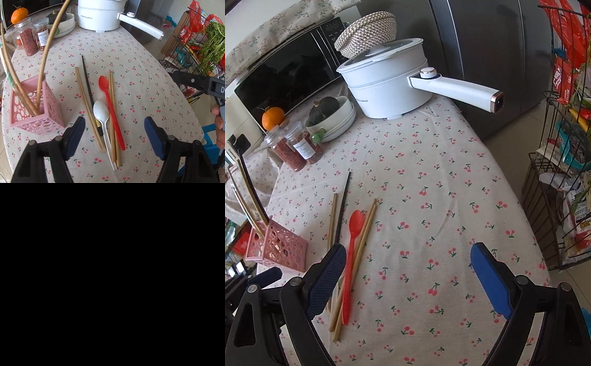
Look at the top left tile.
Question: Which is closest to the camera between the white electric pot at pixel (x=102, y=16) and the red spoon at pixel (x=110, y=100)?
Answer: It looks like the red spoon is nearer.

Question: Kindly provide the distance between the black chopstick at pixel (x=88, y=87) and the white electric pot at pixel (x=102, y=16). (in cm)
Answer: It's about 30.7 cm.

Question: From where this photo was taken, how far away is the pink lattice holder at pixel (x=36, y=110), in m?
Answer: Looks like 0.136 m.

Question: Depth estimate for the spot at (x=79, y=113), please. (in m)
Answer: I'd estimate 0.210 m.

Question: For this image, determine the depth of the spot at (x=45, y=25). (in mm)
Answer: 218 mm, roughly.

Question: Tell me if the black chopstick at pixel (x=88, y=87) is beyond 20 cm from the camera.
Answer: yep

